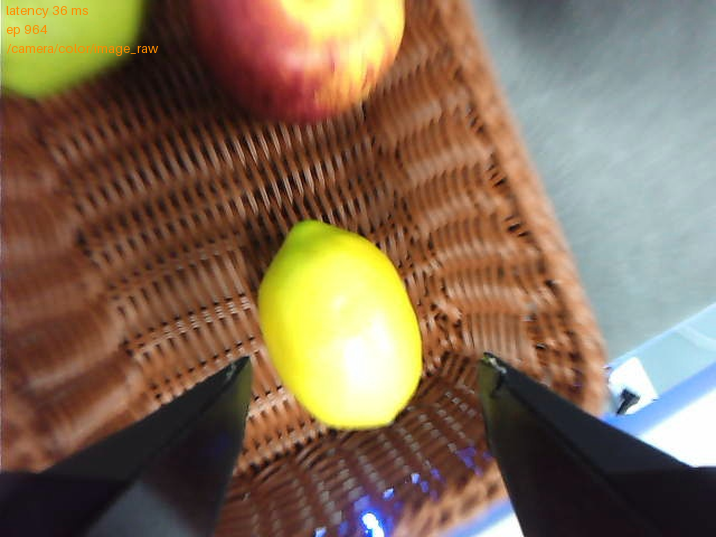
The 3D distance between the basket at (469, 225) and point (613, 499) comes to 14.7 centimeters.
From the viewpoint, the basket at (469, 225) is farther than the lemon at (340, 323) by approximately 3.7 centimeters.
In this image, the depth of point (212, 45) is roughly 16.6 centimeters.
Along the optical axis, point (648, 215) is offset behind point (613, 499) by 20.5 centimeters.
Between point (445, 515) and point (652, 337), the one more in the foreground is point (445, 515).
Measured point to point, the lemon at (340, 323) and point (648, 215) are 20.0 centimeters apart.
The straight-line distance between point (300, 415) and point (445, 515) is 7.8 centimeters.
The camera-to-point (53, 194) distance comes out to 19.3 centimeters.
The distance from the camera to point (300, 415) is 23.1 centimeters.
